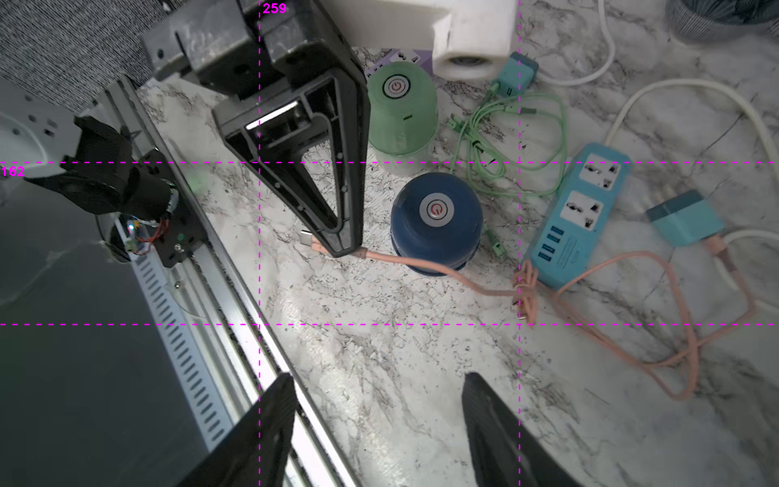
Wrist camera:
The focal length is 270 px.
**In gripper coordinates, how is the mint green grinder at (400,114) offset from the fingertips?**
To get to the mint green grinder at (400,114): 2 cm right, 7 cm up and 24 cm forward.

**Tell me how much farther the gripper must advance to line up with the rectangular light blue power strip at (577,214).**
Close to 22 cm.

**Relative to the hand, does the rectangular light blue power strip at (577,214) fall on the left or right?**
Right, as far as I can tell.

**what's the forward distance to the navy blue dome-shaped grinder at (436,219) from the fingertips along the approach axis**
16 cm from the fingertips.

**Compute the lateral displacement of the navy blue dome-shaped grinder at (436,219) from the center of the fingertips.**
My estimate is 5 cm right.

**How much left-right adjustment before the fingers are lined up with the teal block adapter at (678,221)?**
About 31 cm right, I think.

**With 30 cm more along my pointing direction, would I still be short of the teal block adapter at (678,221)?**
nope

